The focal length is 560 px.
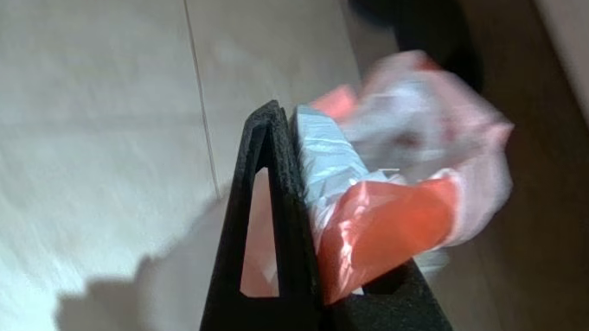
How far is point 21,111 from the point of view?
1.835 ft

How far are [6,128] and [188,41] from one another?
223 mm

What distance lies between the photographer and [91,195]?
555 mm

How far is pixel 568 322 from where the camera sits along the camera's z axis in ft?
2.20

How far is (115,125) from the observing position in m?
0.58

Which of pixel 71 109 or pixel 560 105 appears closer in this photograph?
pixel 71 109

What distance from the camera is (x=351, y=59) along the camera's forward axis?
27.95 inches

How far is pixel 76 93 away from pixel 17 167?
100 mm

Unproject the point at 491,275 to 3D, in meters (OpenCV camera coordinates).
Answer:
(0.224, 0.125, 0.667)

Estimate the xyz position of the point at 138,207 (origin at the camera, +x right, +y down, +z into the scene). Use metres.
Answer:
(-0.160, 0.043, 0.564)

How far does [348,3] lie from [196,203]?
344 mm

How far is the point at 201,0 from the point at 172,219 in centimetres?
27.7

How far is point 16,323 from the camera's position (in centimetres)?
49.9

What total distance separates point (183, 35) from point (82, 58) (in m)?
0.12

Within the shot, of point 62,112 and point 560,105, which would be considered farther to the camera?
point 560,105

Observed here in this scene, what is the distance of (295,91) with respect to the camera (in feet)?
2.19

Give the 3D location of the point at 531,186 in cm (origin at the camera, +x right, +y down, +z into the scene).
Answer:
(29.3, 2.5, 72.5)

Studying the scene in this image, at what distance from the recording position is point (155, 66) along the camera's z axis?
62.3 cm

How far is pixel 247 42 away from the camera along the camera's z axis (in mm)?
670

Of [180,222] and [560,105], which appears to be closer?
[180,222]

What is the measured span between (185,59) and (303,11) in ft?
0.57
